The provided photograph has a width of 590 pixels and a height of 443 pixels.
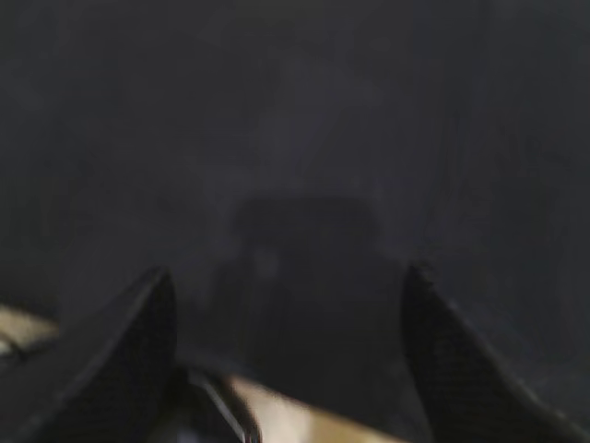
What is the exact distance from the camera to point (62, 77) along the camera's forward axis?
0.28 m

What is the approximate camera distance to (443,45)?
28.3cm

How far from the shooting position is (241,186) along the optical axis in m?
0.26

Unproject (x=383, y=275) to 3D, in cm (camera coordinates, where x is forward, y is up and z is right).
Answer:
(23.8, -3.7, 4.6)

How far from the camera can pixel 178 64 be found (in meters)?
0.28

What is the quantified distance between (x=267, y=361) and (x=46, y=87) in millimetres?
209

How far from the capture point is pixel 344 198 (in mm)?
252

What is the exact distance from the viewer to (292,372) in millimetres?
224

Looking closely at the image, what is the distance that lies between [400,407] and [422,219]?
9.6 centimetres

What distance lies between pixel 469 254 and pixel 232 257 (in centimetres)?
12.6

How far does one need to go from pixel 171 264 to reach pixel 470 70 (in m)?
0.21

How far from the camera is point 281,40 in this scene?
0.29 m

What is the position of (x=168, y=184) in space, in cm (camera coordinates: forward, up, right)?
(25.6, 1.2, -7.3)

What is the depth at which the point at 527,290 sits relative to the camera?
235 mm

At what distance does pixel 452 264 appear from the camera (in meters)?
0.24

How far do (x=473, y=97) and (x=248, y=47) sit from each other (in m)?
0.14

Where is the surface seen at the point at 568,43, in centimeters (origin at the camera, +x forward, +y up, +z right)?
(28.1, 9.9, 16.7)

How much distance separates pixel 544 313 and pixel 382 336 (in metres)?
0.08
